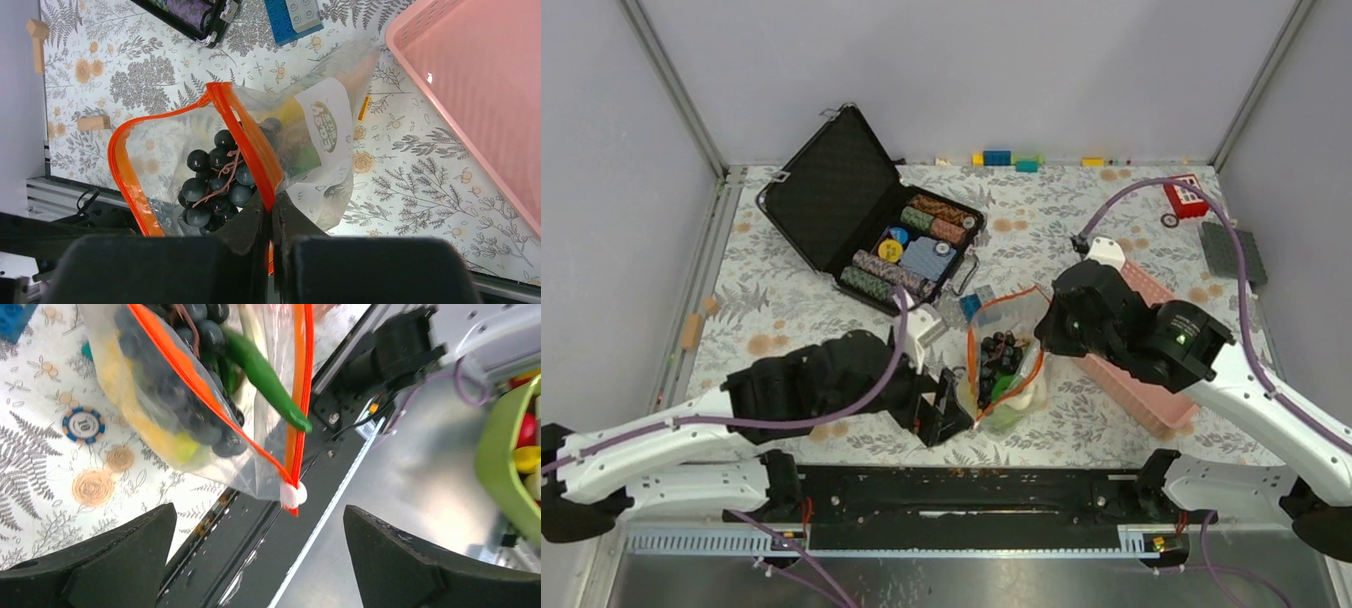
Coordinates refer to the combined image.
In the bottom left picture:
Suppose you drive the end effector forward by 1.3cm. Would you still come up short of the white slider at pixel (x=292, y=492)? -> yes
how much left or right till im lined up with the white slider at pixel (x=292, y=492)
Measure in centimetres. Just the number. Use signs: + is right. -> 2.0
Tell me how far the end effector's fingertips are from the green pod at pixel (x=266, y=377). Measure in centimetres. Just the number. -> 7.6
